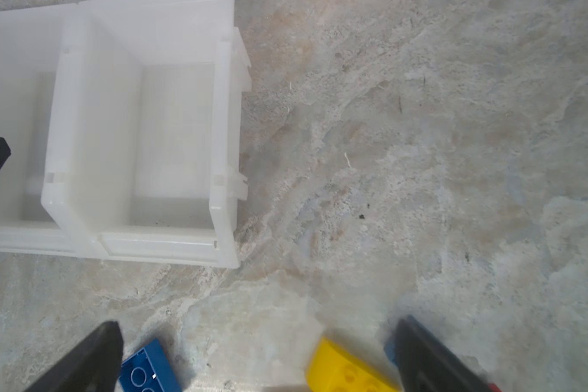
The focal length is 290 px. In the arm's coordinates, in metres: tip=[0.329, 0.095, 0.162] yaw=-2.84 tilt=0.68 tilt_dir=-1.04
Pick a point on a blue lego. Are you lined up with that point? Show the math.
Blue lego: at (151, 389)
Going straight down, the gripper lands at: (290, 273)
Offset right in the picture ~ -0.106 m
Offset up in the picture ~ -0.079 m
Picture right, in the arm's axes = (cos(yaw), sin(yaw)) = (cos(-2.84), sin(-2.84)) = (-0.955, -0.297)
Picture up, in the arm's axes = (-sin(yaw), cos(yaw)) = (0.297, -0.955)
Move = offset right * picture right + offset up * picture up = -0.106 * (-0.955, -0.297) + (-0.079) * (0.297, -0.955) = (0.078, 0.107) m
Goal = tip + move = (0.329, 0.095) + (0.078, 0.107) = (0.407, 0.202) m
Distance to move = sqrt(0.078**2 + 0.107**2) = 0.132 m
Lined up (within 0.02 m)? 0.132 >= 0.02, so no
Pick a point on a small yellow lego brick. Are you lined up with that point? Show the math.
Small yellow lego brick: at (351, 387)
Going straight down, the gripper lands at: (290, 273)
Offset right in the picture ~ 0.042 m
Offset up in the picture ~ -0.067 m
Picture right, in the arm's axes = (cos(yaw), sin(yaw)) = (cos(-2.84), sin(-2.84)) = (-0.955, -0.297)
Picture up, in the arm's axes = (-sin(yaw), cos(yaw)) = (0.297, -0.955)
Move = offset right * picture right + offset up * picture up = 0.042 * (-0.955, -0.297) + (-0.067) * (0.297, -0.955) = (-0.060, 0.052) m
Goal = tip + move = (0.329, 0.095) + (-0.060, 0.052) = (0.269, 0.147) m
Distance to move = sqrt((-0.060)**2 + 0.052**2) = 0.079 m
Lined up (within 0.02 m)? 0.079 >= 0.02, so no
